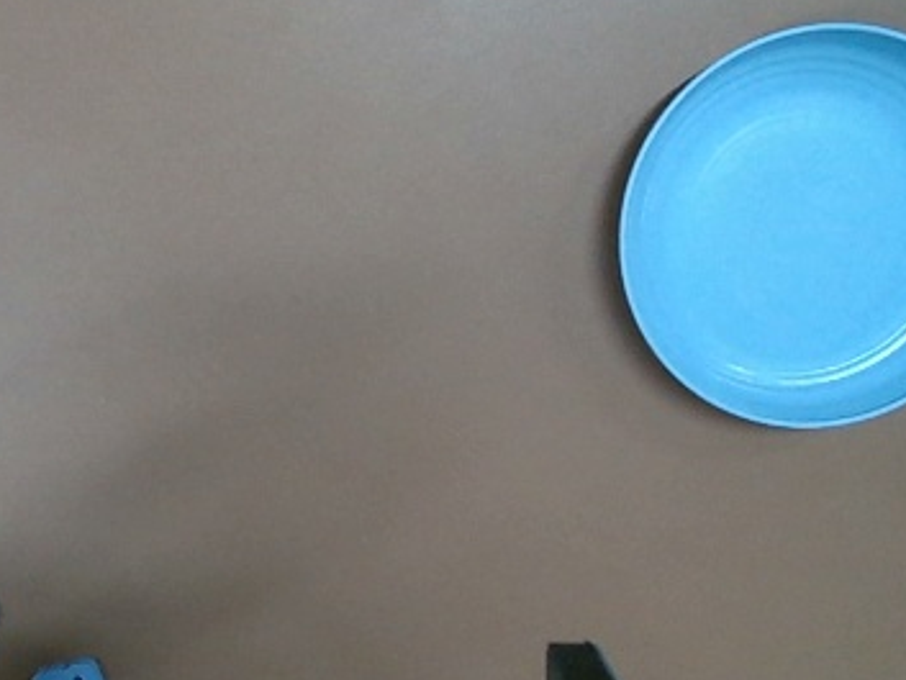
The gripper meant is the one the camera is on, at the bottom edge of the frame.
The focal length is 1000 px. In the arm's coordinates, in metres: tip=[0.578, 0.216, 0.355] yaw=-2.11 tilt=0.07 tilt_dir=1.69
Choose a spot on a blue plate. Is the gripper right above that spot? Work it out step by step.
Blue plate: at (820, 227)
Going straight down, the gripper lands at: (332, 303)
Offset right in the picture ~ 0.247 m
Offset up in the picture ~ 0.038 m
Picture right, in the arm's axes = (cos(yaw), sin(yaw)) = (cos(-2.11), sin(-2.11)) = (-0.513, -0.858)
Picture up, in the arm's axes = (-sin(yaw), cos(yaw)) = (0.858, -0.513)
Move = offset right * picture right + offset up * picture up = 0.247 * (-0.513, -0.858) + 0.038 * (0.858, -0.513) = (-0.094, -0.231) m
Target = tip + move = (0.578, 0.216) + (-0.094, -0.231) = (0.484, -0.015) m
Length of the move = sqrt((-0.094)**2 + (-0.231)**2) = 0.249 m
Lined up (within 0.02 m)? 0.249 >= 0.02, so no
